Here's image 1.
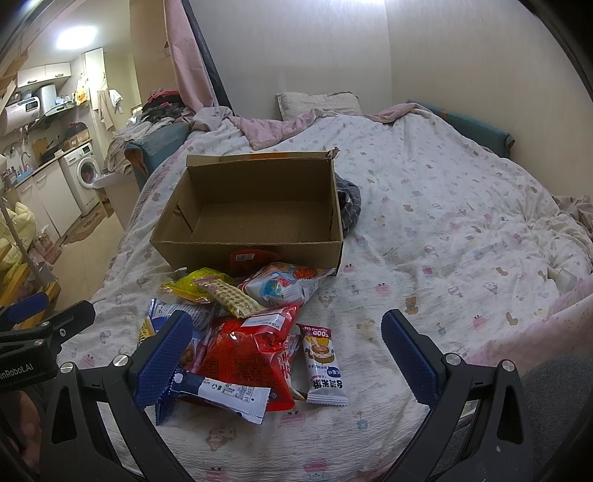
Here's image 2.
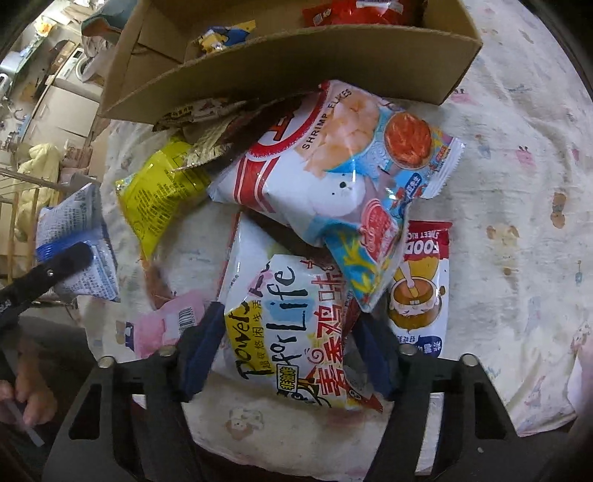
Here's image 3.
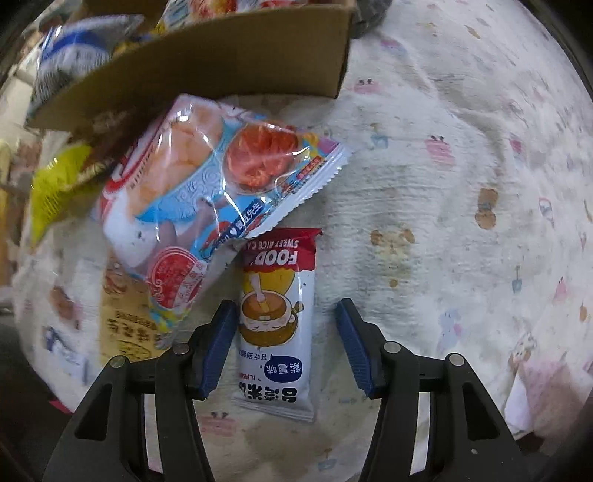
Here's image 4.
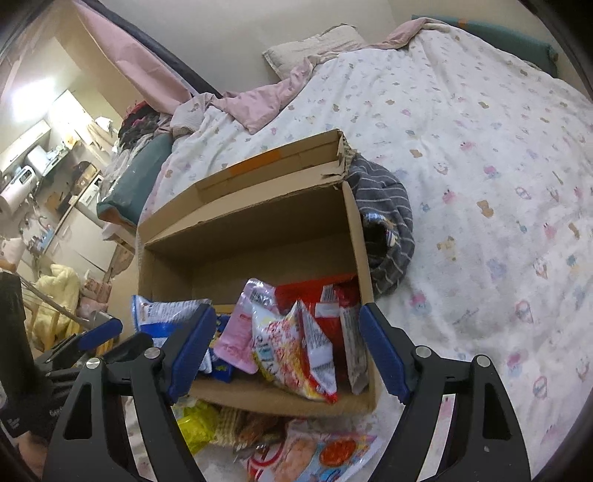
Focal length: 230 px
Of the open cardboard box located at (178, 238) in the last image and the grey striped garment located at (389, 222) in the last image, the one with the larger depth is the open cardboard box.
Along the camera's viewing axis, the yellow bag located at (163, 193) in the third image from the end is 13.6cm out.
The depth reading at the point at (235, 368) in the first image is 16.0cm.
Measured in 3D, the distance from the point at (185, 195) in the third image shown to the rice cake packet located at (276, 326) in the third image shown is 6.7cm.
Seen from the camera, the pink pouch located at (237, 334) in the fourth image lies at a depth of 25.5cm.
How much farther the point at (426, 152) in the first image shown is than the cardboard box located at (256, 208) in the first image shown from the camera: 24.0cm.
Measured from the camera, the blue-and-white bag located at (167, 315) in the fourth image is 22.7cm away.
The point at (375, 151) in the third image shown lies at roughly 11.4cm from the camera.
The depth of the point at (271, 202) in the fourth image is 20.6cm.
